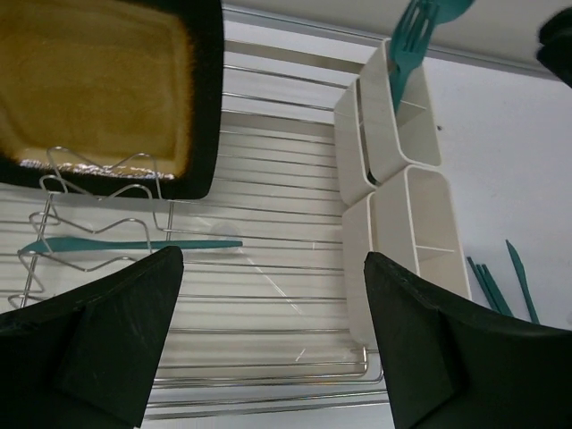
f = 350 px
Q1. Split the photo with one vertical cut so the lone utensil near (x=124, y=243) and the fork near (x=413, y=39) land in different parts: is the lone utensil near (x=124, y=243) in the left or right part?
A1. left

Q2. A box must be placed so both the lone utensil near (x=124, y=243) and the fork near (x=413, y=39) are to its right in the image. Which one should it sit just beside, the lone utensil near (x=124, y=243) or the fork near (x=413, y=39)?
A2. the lone utensil

Q3. Panning which way, right or left, would bring the yellow-and-black plate near (x=99, y=88) through the centre of the view before it exits?
A3. left

Q4. To set a cup down right next to the containers near (x=398, y=187), which side of the image should it go on, right or left?
A4. right

Q5. Would the yellow-and-black plate near (x=99, y=88) have to move leftward in the picture to reach its centre?
A5. no

